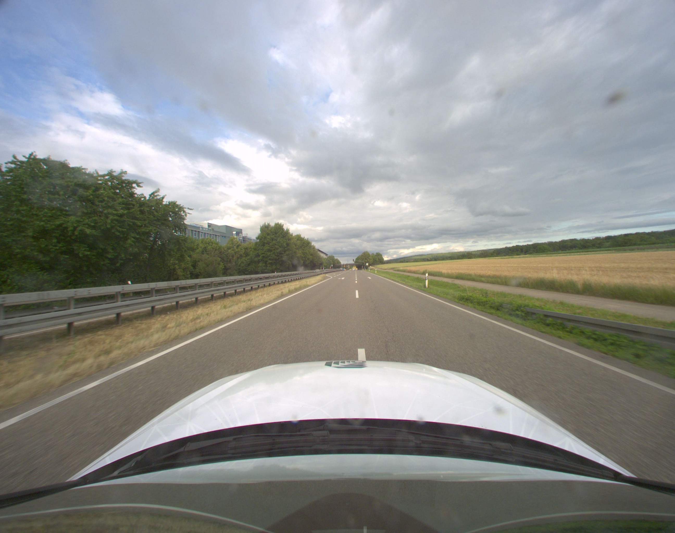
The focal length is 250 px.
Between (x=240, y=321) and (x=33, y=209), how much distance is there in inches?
764

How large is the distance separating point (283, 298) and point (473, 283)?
802 inches

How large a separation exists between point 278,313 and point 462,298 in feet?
25.1

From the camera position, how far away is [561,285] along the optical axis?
1669 centimetres

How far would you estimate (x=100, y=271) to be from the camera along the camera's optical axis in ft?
65.0

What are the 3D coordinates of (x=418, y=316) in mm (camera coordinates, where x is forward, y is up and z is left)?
(7526, -1521, -2262)

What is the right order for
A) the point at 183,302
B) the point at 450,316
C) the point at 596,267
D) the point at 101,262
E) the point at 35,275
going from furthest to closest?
1. the point at 596,267
2. the point at 101,262
3. the point at 35,275
4. the point at 183,302
5. the point at 450,316

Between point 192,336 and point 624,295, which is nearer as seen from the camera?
point 192,336

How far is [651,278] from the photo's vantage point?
1409cm

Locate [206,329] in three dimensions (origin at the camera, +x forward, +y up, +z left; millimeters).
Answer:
(6415, -1609, 3439)

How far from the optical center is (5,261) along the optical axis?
14392 mm

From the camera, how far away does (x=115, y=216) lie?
1832 cm

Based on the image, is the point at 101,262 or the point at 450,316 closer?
the point at 450,316

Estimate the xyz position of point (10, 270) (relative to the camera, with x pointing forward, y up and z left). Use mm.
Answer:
(14741, -340, 19397)

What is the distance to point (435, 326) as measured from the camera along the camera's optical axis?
6273 mm

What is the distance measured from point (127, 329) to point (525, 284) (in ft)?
79.2

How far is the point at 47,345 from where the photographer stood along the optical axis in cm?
577

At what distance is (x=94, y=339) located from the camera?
19.9 feet

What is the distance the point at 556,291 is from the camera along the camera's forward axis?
16746mm

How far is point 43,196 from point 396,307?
22.3 m

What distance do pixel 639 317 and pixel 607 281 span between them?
6.45 metres

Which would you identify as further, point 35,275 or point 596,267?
point 596,267

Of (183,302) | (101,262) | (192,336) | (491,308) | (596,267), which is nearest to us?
(192,336)
